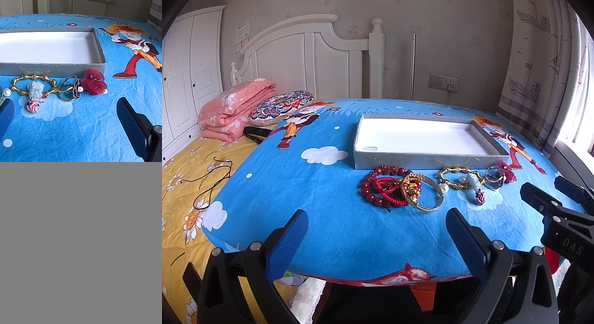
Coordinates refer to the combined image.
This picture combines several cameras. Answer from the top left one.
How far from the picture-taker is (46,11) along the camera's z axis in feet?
2.81

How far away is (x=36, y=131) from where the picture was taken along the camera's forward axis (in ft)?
0.58

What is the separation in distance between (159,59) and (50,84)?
11.06 inches

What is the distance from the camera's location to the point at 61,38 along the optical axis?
0.37m

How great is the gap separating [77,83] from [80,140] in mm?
87

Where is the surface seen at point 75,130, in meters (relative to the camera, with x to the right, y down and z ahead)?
(-0.007, 0.067, 0.184)

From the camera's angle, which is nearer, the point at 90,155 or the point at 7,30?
the point at 90,155

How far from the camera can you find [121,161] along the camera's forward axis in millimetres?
151

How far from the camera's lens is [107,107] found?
0.22 m

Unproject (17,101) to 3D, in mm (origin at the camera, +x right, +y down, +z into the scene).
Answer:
(-101, 35, 211)

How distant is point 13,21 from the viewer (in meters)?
0.49

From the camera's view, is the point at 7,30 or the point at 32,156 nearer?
the point at 32,156

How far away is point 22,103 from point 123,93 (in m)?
0.17

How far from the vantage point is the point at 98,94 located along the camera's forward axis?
0.773 feet

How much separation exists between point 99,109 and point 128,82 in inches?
3.47

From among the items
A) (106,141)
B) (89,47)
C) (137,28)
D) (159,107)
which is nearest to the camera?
(106,141)

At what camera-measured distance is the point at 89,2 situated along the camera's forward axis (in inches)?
32.50
